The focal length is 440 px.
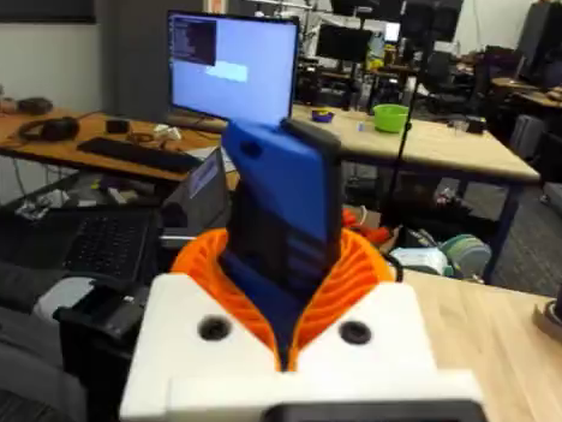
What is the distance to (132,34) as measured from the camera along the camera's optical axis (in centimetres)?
297.3

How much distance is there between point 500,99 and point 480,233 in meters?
3.79

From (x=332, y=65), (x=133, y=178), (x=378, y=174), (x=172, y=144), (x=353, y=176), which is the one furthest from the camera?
(x=332, y=65)

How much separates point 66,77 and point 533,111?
16.393 ft

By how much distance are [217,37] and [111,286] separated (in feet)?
4.22

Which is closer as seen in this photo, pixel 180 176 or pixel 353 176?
pixel 180 176

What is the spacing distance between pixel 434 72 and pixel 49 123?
486.7cm

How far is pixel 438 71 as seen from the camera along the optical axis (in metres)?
5.40

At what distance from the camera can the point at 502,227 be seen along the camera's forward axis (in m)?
2.14

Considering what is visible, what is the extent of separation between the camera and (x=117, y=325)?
13.98 inches

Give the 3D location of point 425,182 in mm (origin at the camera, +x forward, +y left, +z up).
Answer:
(2560, -834, 167)

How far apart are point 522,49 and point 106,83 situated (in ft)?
16.52

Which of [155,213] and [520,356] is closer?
[520,356]

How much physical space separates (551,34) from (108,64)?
512.6 cm

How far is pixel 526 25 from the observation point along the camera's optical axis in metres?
5.49

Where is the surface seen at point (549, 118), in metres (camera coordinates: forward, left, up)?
(5.014, -3.019, 1.045)

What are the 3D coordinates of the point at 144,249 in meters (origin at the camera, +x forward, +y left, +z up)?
(0.850, 0.266, -0.075)

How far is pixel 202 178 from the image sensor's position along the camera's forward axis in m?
0.85

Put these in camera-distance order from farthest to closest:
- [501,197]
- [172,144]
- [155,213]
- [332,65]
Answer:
[332,65], [501,197], [172,144], [155,213]

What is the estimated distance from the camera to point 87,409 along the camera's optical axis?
1.243 feet

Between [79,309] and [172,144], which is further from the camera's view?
[172,144]

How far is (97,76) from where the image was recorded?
3023mm

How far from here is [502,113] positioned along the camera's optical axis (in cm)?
534.2
